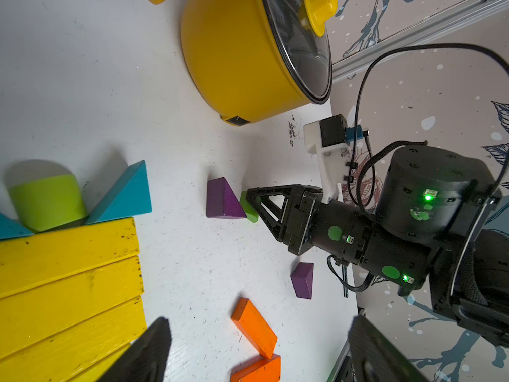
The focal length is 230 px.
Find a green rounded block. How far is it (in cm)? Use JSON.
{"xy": [46, 200], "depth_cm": 14.4}
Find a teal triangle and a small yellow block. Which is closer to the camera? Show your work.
Teal triangle: pixel (127, 199), depth ≈ 17.1 cm
Small yellow block: pixel (24, 376), depth ≈ 12.9 cm
Comparison: 12.9 < 17.1
Closer to the camera: small yellow block
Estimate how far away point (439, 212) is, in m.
0.17
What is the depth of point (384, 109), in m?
0.67
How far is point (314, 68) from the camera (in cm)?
24.7
